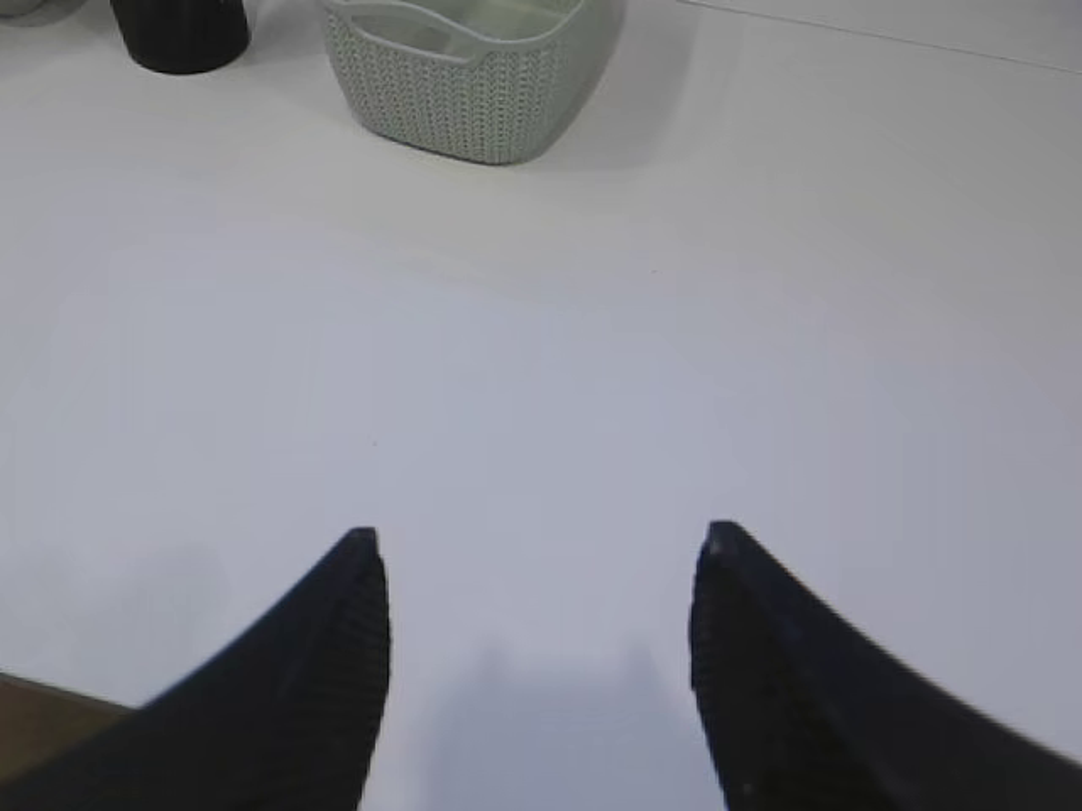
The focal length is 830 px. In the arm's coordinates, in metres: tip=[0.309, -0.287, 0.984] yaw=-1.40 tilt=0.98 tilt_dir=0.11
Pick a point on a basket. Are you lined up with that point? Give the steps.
Basket: at (474, 93)
Spot straight below the gripper: (478, 756)
Error right in the picture ≈ -0.010 m
Error up in the picture ≈ 0.329 m
Picture right, in the arm's axes = (cos(yaw), sin(yaw)) = (cos(-1.40), sin(-1.40)) = (0.170, -0.985)
Picture up, in the arm's axes = (-sin(yaw), cos(yaw)) = (0.985, 0.170)
Move = error right * picture right + error up * picture up = -0.010 * (0.170, -0.985) + 0.329 * (0.985, 0.170) = (0.322, 0.066) m
New position = tip + move = (0.309, -0.287) + (0.322, 0.066) = (0.631, -0.221) m
Distance to move = sqrt(0.322^2 + 0.066^2) = 0.329 m
Lined up (within 0.02 m)? 0.329 >= 0.02, so no
